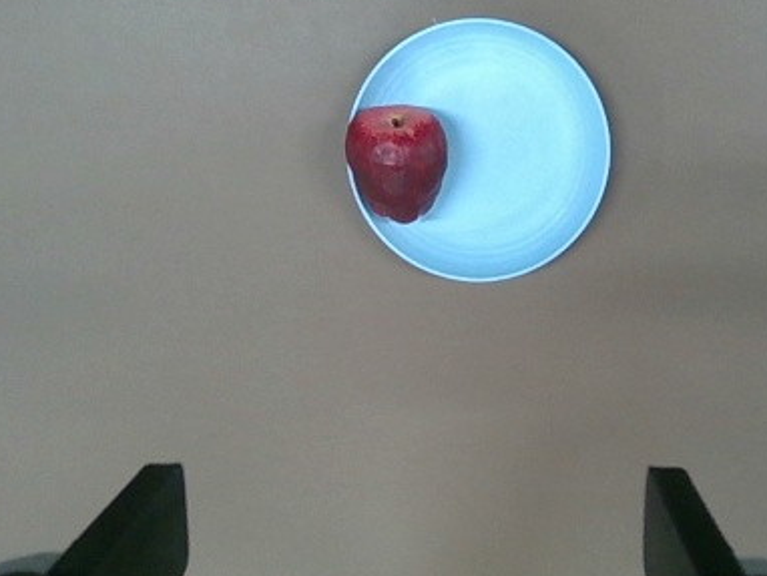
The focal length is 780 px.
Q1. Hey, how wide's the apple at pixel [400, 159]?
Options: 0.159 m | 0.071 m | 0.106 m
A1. 0.071 m

